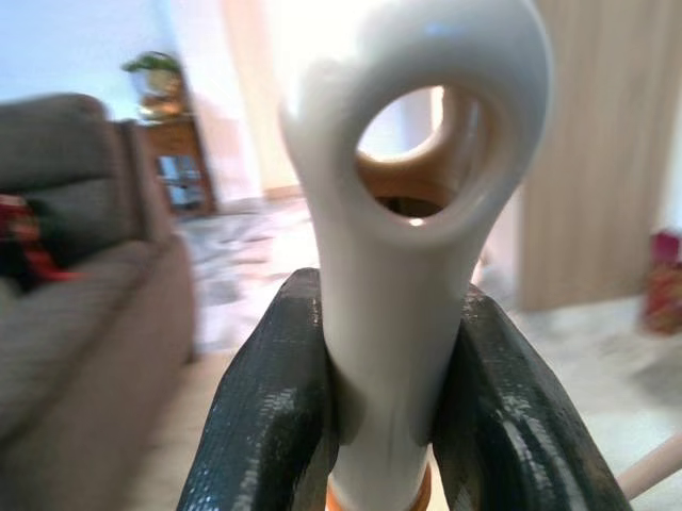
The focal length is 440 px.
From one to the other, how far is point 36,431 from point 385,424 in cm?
89.7

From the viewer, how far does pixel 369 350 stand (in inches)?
2.41

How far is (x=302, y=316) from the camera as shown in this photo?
0.240ft

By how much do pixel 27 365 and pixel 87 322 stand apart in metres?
0.116

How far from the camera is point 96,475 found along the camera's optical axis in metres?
0.789

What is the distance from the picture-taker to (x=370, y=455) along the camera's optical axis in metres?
0.077

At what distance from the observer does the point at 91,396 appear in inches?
31.19

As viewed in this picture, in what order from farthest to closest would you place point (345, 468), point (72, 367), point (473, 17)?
point (72, 367)
point (345, 468)
point (473, 17)

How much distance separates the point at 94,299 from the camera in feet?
2.828

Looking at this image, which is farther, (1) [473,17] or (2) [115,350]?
(2) [115,350]

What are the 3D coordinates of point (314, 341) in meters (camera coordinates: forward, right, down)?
(0.069, -0.004, 0.014)

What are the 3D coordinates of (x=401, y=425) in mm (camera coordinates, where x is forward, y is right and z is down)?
(71, 10, 29)

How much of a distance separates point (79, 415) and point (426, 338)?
35.61 inches

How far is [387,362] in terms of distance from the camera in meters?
0.062

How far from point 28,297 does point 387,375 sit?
1.031 m

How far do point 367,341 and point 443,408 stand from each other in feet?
0.077

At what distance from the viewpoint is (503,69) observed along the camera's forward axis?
2.45 inches

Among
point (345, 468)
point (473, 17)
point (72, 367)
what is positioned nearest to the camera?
point (473, 17)

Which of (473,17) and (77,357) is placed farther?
(77,357)

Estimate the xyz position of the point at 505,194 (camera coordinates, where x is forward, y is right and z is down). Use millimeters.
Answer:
(71, 27, -9)

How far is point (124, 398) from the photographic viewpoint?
88.6 cm
